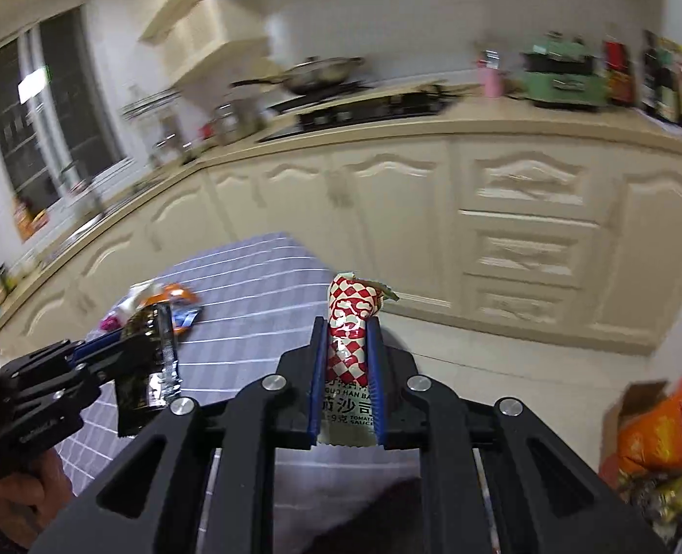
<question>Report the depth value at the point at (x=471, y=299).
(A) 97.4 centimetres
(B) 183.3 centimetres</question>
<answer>A</answer>
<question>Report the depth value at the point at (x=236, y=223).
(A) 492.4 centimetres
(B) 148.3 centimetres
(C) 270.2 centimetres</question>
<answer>B</answer>
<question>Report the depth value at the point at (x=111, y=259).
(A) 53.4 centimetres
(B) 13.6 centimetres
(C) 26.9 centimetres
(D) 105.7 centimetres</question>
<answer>D</answer>
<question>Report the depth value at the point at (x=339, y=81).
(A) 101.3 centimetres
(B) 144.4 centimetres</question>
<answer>A</answer>
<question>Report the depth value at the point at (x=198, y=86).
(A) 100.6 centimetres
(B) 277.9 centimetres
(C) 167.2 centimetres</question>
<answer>C</answer>
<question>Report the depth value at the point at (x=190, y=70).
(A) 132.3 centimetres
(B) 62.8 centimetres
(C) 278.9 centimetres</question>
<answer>A</answer>
